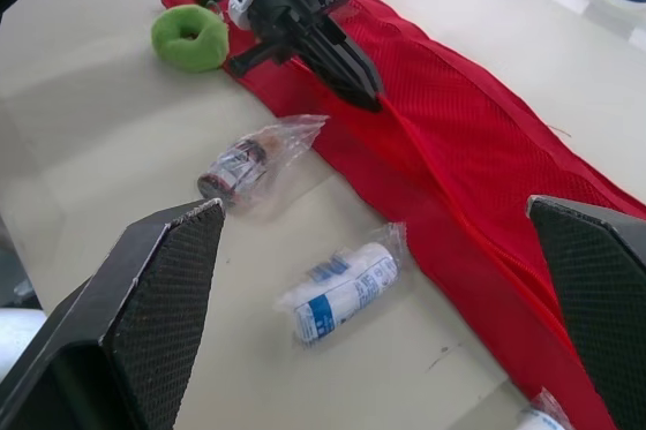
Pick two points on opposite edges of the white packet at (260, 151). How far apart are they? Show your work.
True size: about 3.6 cm
Edges: (245, 136), (280, 171)
Apparent size = sqrt((280 - 245)^2 + (171 - 136)^2) = 49 px
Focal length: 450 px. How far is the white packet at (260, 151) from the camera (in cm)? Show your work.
Depth = focal length * true size / apparent size = 450 * 3.6 / 49 = 33.1 cm
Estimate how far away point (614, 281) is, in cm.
7.2
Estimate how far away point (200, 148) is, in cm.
32.0
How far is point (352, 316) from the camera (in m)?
0.25
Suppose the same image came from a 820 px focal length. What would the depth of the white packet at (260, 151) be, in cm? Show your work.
Depth = focal length * true size / apparent size = 820 * 3.6 / 49 = 60.2 cm
